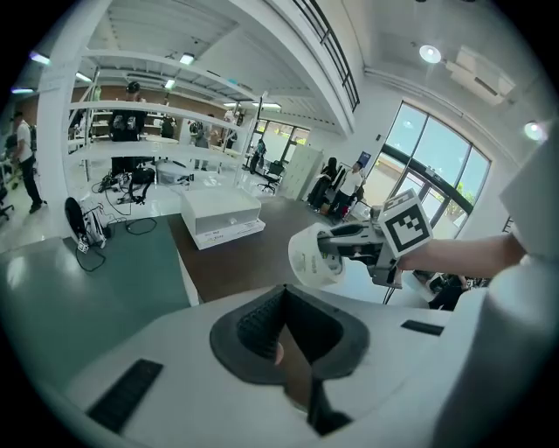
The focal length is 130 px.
Estimate the camera's range to the point at (386, 172). A rough figure will do. Write numbers in words. three hundred thirty-five centimetres
what is distance of the point at (372, 112) to the camera
A rough figure will do. Write numbers in words. two hundred ninety-two centimetres
Estimate depth: the point at (276, 174). A rough figure will do. Write numbers in words. four hundred forty-nine centimetres
The point at (383, 163) or the point at (243, 171), which one's closer? the point at (383, 163)
How far are the point at (372, 112) and the point at (383, 163) from each other? A rough figure will do. Write numbers in words. one hundred sixty-eight centimetres
What distance separates the point at (223, 263) from the camera? A rough figure will do. Write numbers in words. thirty-four centimetres
distance camera the point at (326, 172)
A rough figure will do. Write numbers in words. three hundred fifty-one centimetres
